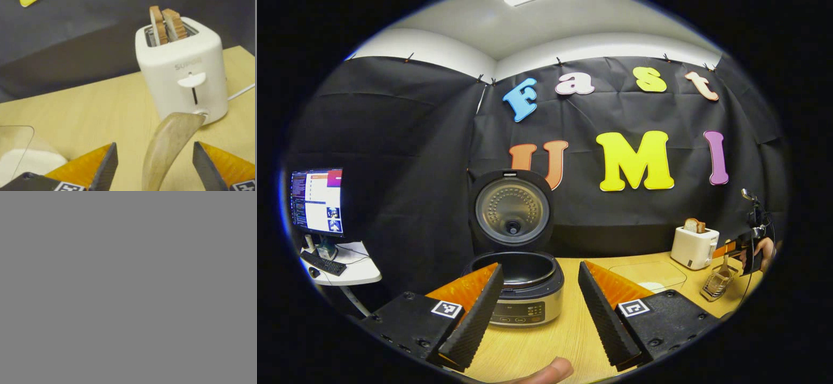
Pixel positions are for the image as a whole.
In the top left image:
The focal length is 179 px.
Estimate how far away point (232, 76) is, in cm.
38.5
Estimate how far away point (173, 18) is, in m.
0.287
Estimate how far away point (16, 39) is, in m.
0.493
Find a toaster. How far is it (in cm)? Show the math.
Pixel: (183, 72)
Opposite edges: (144, 77), (224, 66)
Apparent span = √((224 - 144)² + (77 - 66)²) = 81 px
Physical span ≈ 11.6 cm
Distance from the camera = focal length · physical span / apparent span = 179 · 11.6 / 81 = 25.6 cm
